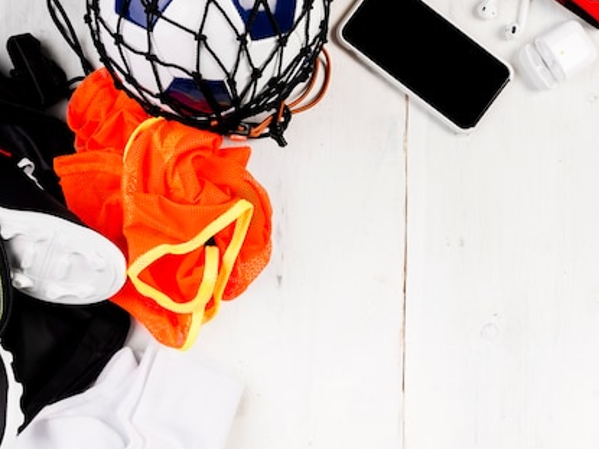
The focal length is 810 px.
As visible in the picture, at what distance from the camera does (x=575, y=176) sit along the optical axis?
808 millimetres

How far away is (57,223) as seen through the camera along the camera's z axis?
676 mm

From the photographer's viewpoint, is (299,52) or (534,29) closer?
(299,52)

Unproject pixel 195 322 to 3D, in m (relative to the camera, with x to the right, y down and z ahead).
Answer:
(-0.09, 0.09, 0.70)

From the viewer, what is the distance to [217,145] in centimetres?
70

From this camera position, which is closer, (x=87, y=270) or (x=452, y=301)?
(x=87, y=270)

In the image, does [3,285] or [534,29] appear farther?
[534,29]

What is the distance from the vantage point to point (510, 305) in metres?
0.82

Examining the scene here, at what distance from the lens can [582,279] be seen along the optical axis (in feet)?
2.69

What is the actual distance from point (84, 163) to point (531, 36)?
1.46 feet

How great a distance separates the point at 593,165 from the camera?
0.81 meters

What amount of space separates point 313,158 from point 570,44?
0.86 ft

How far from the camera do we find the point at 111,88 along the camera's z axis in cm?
74

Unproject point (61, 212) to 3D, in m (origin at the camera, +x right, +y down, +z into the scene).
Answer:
(-0.21, -0.01, 0.69)

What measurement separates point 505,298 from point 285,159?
0.86 feet

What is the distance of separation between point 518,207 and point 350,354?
0.22m

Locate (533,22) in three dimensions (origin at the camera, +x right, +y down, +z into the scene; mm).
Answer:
(227, -197, 792)

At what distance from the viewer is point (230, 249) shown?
0.70 meters

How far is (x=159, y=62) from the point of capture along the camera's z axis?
0.59 meters

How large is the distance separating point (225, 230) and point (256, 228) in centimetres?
4

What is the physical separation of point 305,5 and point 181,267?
26 centimetres
